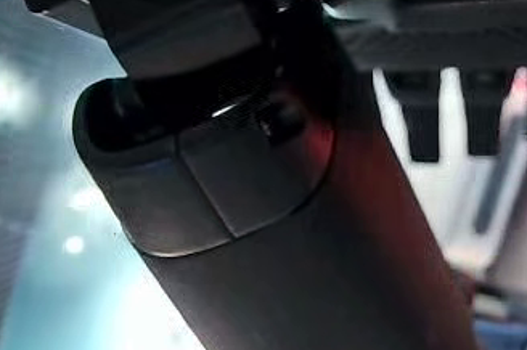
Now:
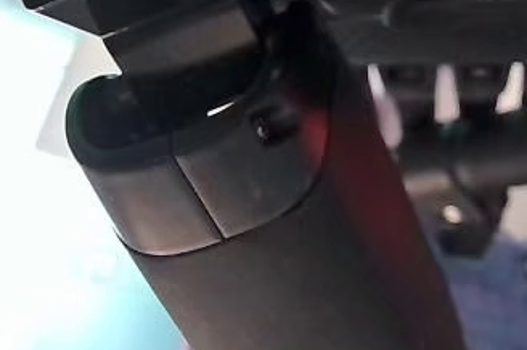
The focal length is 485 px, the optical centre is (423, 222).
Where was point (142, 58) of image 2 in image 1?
on the gripper
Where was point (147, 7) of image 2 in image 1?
on the gripper
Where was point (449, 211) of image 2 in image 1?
out of view
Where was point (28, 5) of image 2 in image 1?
on the gripper
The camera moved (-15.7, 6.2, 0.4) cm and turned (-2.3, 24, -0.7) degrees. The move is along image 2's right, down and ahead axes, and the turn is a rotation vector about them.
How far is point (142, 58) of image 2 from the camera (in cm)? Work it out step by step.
Same point in image 1: it moves with the camera, so can't triangulate
Depth ≈ 6.3 cm
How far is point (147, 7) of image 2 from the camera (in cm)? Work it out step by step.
Same point in image 1: it moves with the camera, so can't triangulate
Depth ≈ 6.0 cm
